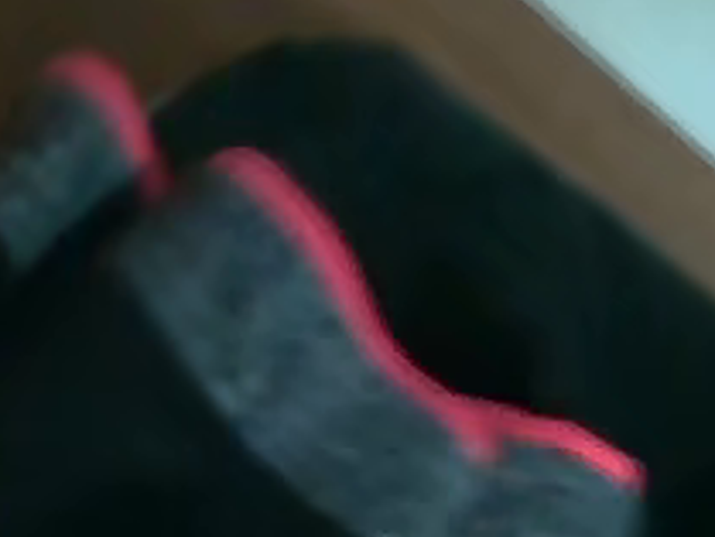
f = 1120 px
**Tell me how far into the scene the point at <661, 289> sits, measured from the camera. [centimetres]**
37.3

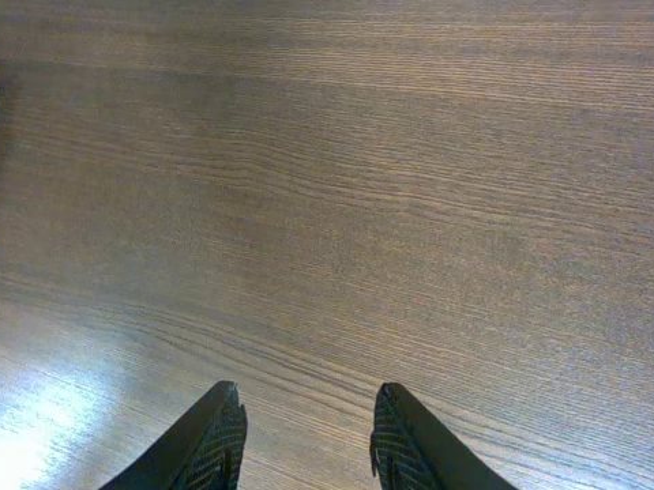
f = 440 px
**Tell me how far into the scene the point at <597, 119> sits, measured from the camera. [centimetres]**
33.9

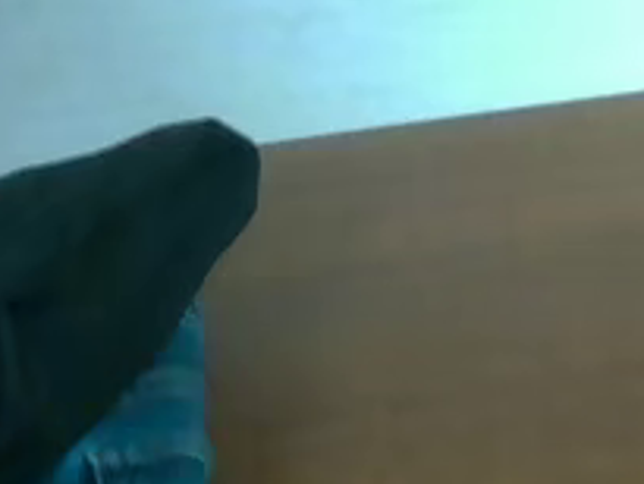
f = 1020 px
**Tell me how far into the scene the point at <199, 375> sits, measured from the camera. [centimetres]**
41.1

